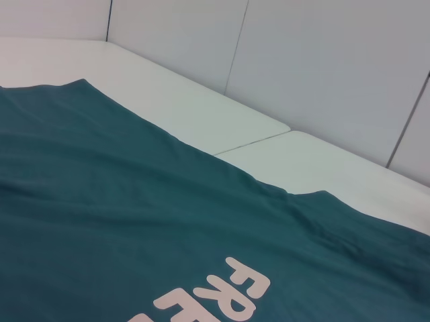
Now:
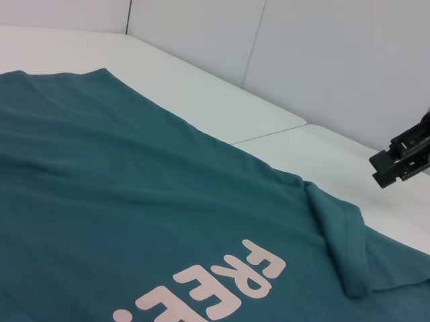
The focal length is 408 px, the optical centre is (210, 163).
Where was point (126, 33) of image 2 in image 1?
[106, 40]
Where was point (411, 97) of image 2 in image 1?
[393, 102]
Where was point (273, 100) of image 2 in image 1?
[257, 107]
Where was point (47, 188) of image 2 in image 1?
[21, 211]
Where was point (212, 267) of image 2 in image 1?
[194, 289]
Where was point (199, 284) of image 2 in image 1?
[181, 308]
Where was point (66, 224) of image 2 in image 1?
[41, 250]
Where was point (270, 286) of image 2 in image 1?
[254, 307]
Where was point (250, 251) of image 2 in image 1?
[234, 270]
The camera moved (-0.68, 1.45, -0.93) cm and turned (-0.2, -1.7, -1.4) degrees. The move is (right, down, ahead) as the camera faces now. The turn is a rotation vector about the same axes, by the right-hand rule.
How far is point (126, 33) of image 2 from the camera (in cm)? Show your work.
Same point in image 1: (106, 40)
Lens distortion: small
With the camera's turn undone = (106, 40) rotated by (0.2, 1.7, 1.4) degrees = (122, 37)
Disparity in x = 122 - 126 = -4 px, too small to triangulate
Depth by eye ≈ 110.0 cm
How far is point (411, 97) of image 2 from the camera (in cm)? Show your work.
Same point in image 1: (393, 102)
Lens distortion: small
With the camera's turn undone = (393, 102) rotated by (0.2, 1.7, 1.4) degrees = (409, 104)
Disparity in y = 104 - 97 = 7 px, too small to triangulate
Depth by eye ≈ 74.0 cm
